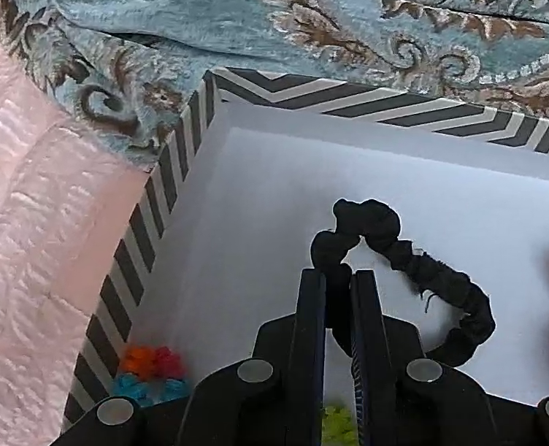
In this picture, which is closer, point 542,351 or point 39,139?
point 542,351

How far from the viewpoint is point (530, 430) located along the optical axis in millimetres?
61

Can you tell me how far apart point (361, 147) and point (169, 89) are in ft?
0.307

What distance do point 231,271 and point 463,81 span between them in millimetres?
131

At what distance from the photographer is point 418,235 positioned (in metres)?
0.162

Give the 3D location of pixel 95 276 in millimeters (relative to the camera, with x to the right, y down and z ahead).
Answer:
(-73, 22, 172)

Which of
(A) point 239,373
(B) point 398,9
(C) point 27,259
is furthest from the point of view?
(B) point 398,9

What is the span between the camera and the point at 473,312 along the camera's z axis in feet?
0.468

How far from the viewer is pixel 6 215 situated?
179 millimetres

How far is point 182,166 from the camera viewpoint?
0.160m

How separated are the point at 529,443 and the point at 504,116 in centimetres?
12.1

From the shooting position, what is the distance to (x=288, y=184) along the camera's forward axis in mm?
177

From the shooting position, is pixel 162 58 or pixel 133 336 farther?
pixel 162 58

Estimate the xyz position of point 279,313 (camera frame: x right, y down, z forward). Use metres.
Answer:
(0.001, 0.032, 0.155)

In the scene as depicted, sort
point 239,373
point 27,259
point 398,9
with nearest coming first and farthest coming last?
1. point 239,373
2. point 27,259
3. point 398,9

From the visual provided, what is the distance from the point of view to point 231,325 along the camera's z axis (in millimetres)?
155

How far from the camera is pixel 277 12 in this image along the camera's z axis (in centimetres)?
20.6

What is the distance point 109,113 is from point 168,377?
0.124 metres

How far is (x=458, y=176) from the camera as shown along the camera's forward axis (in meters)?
0.169

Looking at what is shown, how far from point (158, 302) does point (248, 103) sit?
0.084 meters

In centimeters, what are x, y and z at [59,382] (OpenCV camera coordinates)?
(-8.3, 6.2, 15.2)

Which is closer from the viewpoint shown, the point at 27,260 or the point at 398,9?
the point at 27,260

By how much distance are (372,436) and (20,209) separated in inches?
6.97
